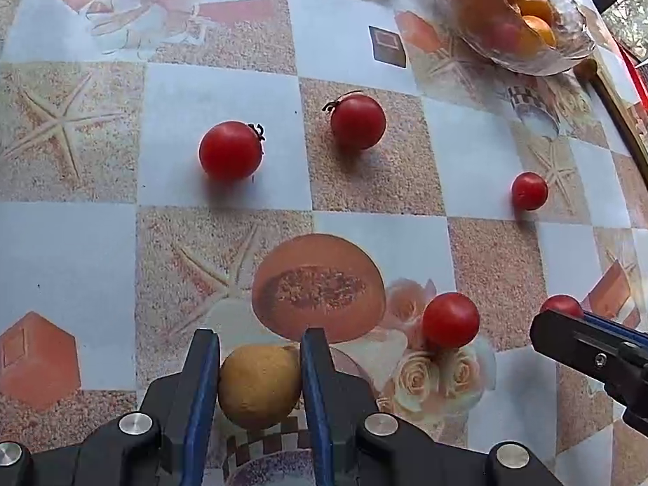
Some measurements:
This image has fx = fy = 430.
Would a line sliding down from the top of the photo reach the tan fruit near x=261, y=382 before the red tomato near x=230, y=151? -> no
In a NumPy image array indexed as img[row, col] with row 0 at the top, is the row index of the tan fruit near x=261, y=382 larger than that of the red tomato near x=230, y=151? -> yes
